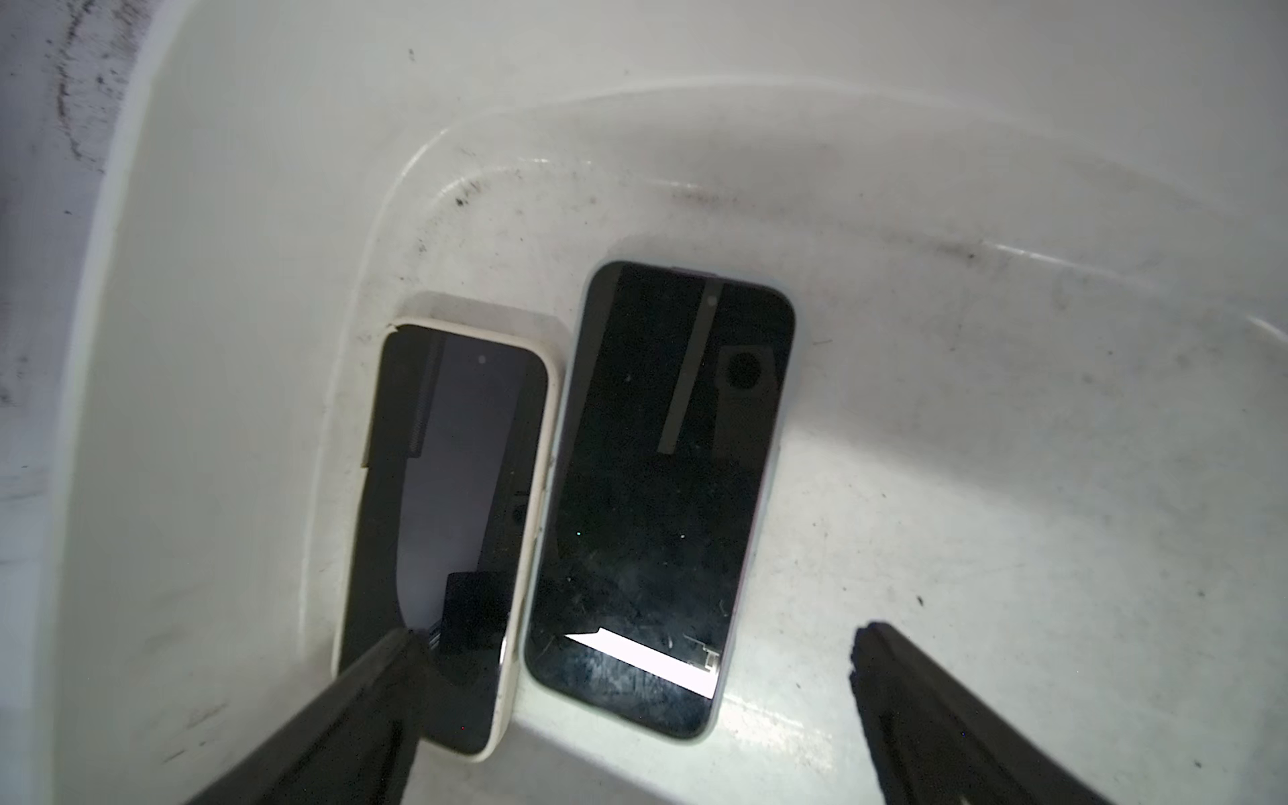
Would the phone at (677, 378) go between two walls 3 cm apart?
No.

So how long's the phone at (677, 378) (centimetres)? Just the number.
15.1

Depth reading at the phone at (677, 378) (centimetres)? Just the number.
15.9

